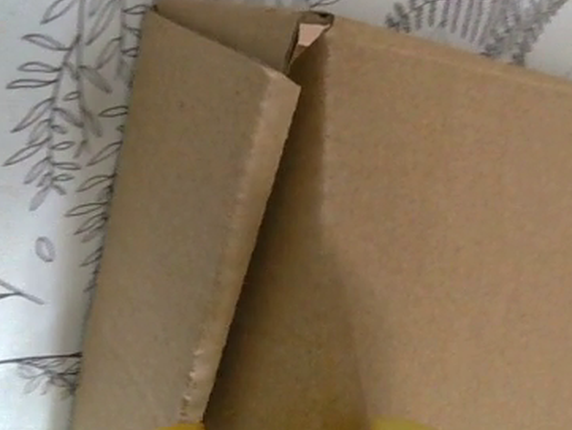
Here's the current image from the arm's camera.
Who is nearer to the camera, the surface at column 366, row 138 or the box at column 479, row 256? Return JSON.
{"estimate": "surface at column 366, row 138"}
